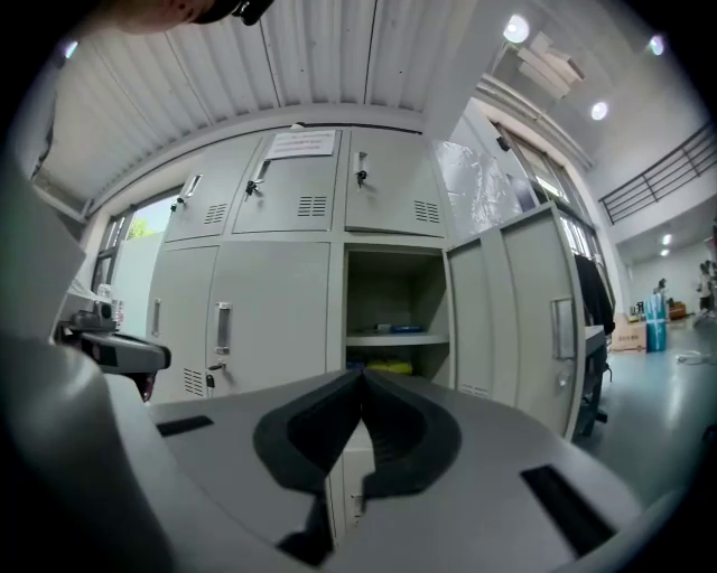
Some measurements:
(1) Is the point at column 292, row 416 further away from the camera than the point at column 505, row 198?
[1] Yes
[2] No
Solution: 2
(2) How much distance separates the camera from the point at column 213, row 288?
[1] 33.1 centimetres
[2] 163.1 centimetres
[3] 56.3 centimetres
[4] 95.8 centimetres
Solution: 1
(3) Please tell me the depth of the point at column 285, row 214 as seen from the camera.
[1] 38.1 centimetres
[2] 77.5 centimetres
[3] 54.3 centimetres
Solution: 1
(4) I'd like to know the distance between the point at column 285, row 214 and the point at column 315, row 155.
[1] 43.4 centimetres
[2] 23.2 centimetres
Solution: 2
(5) From the camera, how far is the point at column 463, row 196?
[1] 391.5 centimetres
[2] 96.6 centimetres
[3] 194.5 centimetres
[4] 48.0 centimetres
Solution: 4
